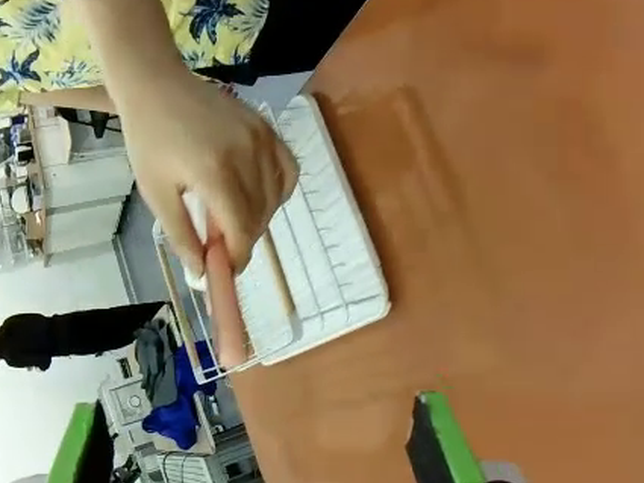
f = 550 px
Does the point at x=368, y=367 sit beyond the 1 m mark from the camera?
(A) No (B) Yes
(A)
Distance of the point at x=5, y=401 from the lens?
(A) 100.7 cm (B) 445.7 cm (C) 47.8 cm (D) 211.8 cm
(B)
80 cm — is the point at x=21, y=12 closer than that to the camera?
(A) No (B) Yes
(B)
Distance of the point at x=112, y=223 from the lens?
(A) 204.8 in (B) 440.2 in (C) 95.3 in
(A)
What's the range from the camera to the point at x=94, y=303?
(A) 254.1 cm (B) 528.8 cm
(B)
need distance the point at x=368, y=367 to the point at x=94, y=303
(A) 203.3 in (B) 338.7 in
(A)
